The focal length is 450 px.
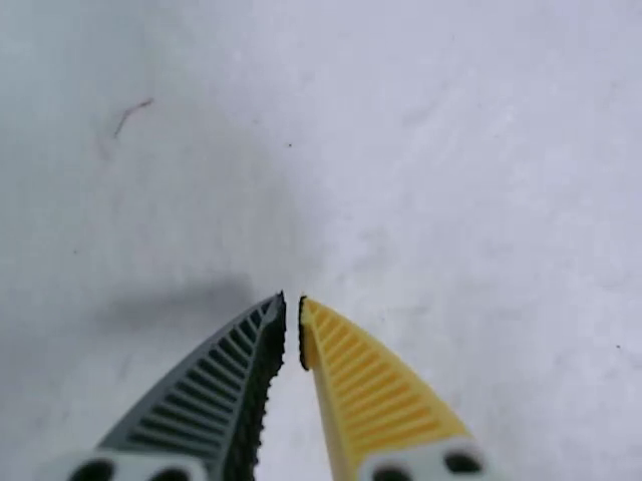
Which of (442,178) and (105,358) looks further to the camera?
(442,178)

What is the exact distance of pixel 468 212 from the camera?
160mm

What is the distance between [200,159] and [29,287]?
0.060 m

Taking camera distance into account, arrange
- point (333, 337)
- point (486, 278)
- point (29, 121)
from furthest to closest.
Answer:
point (486, 278) → point (29, 121) → point (333, 337)

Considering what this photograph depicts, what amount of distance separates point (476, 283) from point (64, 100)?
0.144 meters

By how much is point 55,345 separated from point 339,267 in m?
0.086

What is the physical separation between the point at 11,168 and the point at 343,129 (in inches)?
3.97

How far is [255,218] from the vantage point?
0.473 ft

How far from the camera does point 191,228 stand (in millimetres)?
139

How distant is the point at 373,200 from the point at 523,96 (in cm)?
7.3

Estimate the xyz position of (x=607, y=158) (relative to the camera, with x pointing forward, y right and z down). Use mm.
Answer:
(174, 110, -32)

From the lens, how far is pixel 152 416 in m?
0.081

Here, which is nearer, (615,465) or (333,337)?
(333,337)

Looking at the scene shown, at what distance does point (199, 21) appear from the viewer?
148mm

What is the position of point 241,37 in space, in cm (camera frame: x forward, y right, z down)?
(15.0, -2.6, -6.8)

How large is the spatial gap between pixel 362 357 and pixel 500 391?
77 mm

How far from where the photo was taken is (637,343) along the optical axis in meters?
0.167

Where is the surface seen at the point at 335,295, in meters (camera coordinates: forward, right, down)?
(0.147, 0.005, 0.017)

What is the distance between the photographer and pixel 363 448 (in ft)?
0.265

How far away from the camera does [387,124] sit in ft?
0.518

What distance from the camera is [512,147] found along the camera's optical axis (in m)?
0.167

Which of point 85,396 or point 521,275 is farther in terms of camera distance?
point 521,275

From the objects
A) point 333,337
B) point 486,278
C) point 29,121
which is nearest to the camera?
point 333,337
